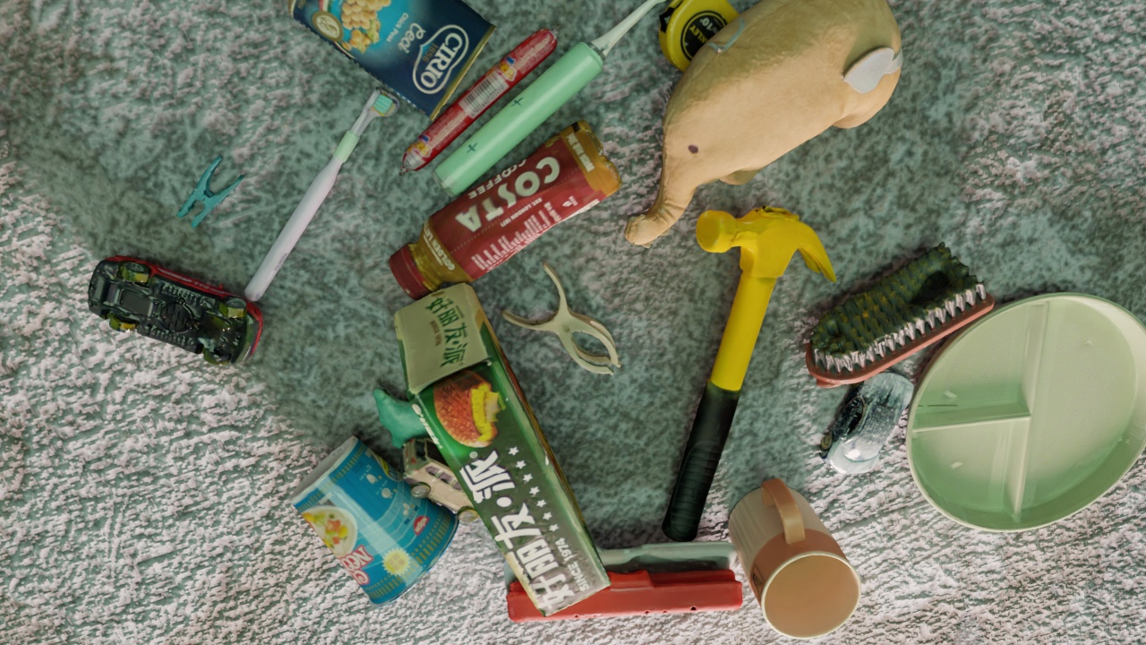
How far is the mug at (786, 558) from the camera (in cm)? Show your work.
Edges: (746, 494), (833, 631)
Actual size across the view ≈ 13.7 cm
Size in pixels = √((833 - 746)² + (631 - 494)²) = 162 px
Focal length ≈ 820 px
Distance from the camera = focal length × actual size / size in pixels = 820 × 13.7 / 162 = 69.3 cm
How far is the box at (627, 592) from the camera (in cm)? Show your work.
Edges: (505, 598), (741, 583)
Actual size across the view ≈ 20.6 cm
Size in pixels = √((741 - 505)² + (598 - 583)²) = 236 px
Distance from the camera = focal length × actual size / size in pixels = 820 × 20.6 / 236 = 71.6 cm
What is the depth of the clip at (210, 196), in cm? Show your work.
Edges: (221, 159), (176, 215)
Actual size across the view ≈ 5.2 cm
Size in pixels = √((221 - 176)² + (215 - 159)²) = 72 px
Distance from the camera = focal length × actual size / size in pixels = 820 × 5.2 / 72 = 59.2 cm
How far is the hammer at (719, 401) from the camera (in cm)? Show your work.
Edges: (725, 212), (689, 541)
Actual size across the view ≈ 26.6 cm
Size in pixels = √((725 - 689)² + (541 - 212)²) = 331 px
Distance from the camera = focal length × actual size / size in pixels = 820 × 26.6 / 331 = 65.9 cm
